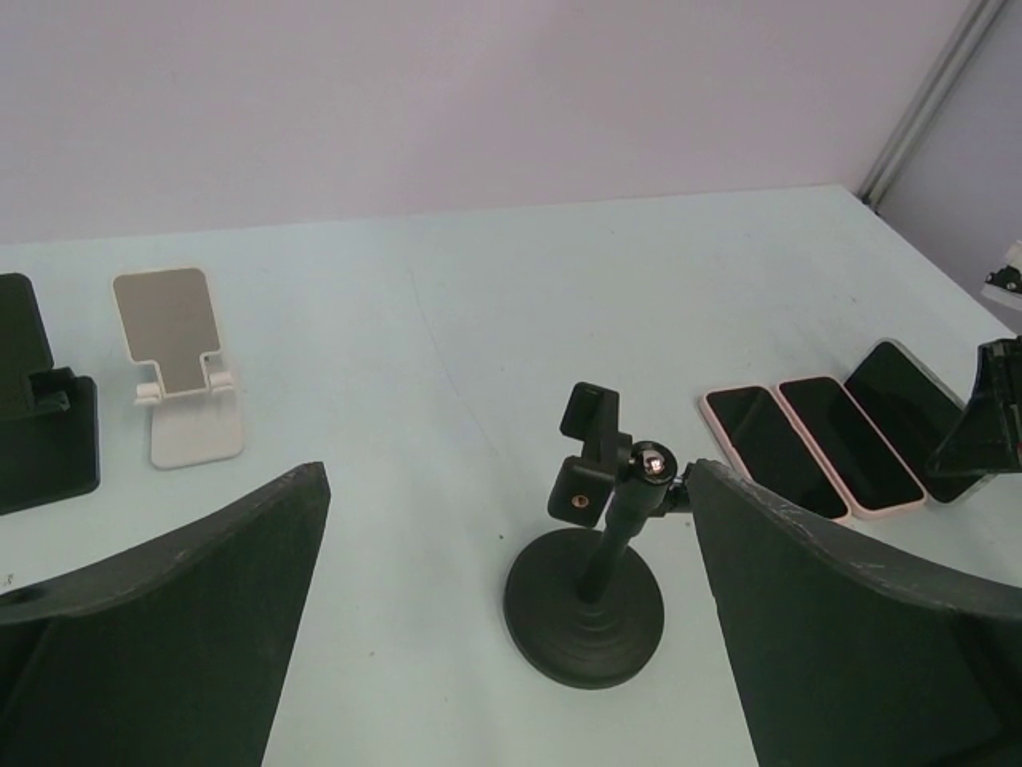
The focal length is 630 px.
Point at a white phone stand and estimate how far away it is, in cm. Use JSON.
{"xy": [168, 320], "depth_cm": 44.6}
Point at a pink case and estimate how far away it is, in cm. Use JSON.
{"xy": [856, 507], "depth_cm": 51.5}
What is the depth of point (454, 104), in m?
0.644
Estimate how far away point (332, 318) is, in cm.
59.7
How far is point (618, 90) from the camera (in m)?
0.693
